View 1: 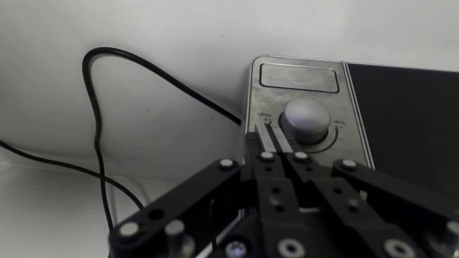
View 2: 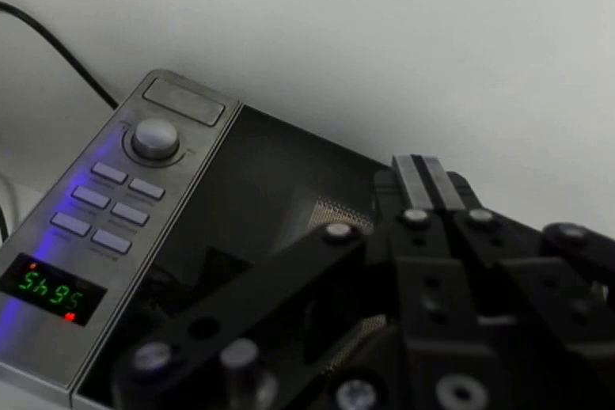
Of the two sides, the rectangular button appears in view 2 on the left.
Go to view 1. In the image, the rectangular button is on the right.
